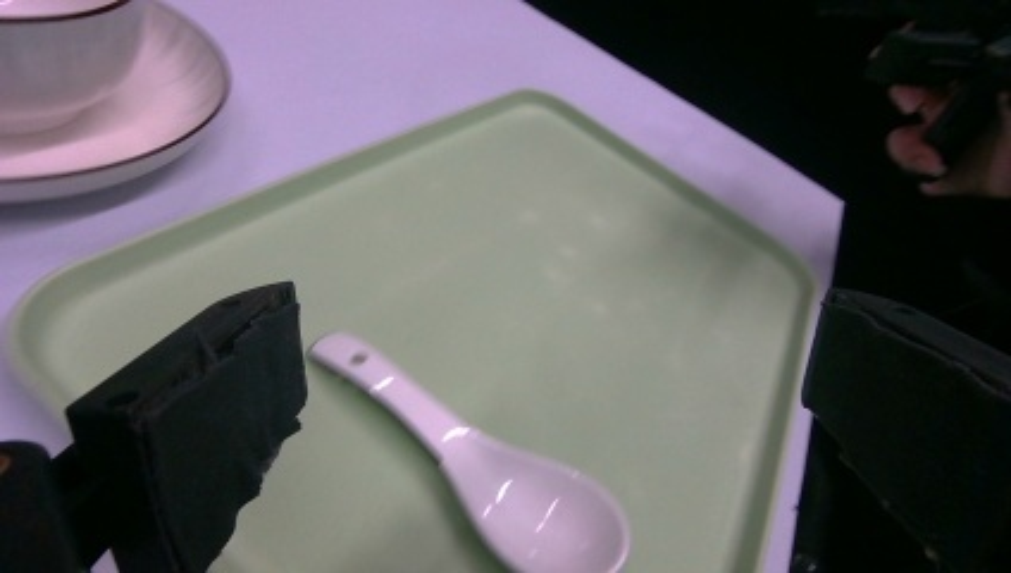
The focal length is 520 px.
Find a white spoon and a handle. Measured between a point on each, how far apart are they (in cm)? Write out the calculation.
White spoon: at (549, 519), depth ≈ 18.0 cm
Handle: at (342, 352), depth ≈ 20.2 cm
Gap across the image ≈ 9.7 cm
Depth gap = 20.2 - 18.0 = 2.2 cm
Straight-line distance = √(gap across the image² + depth gap²) = √(9.7² + 2.2²) = 9.9 cm
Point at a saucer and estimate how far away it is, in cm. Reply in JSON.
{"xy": [139, 130], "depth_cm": 24.9}
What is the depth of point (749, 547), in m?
0.209
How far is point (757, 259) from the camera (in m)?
0.380
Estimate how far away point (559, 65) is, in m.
0.510
